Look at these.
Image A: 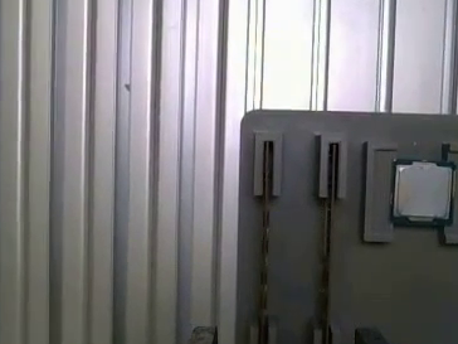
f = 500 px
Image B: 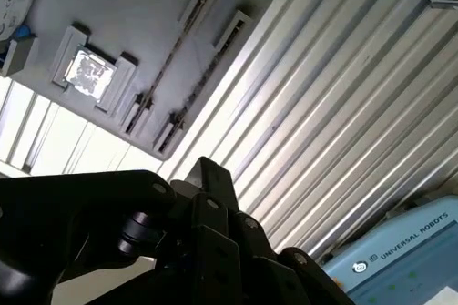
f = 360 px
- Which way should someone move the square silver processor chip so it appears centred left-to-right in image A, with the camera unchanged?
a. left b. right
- a
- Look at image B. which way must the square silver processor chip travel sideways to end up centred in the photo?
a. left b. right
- b
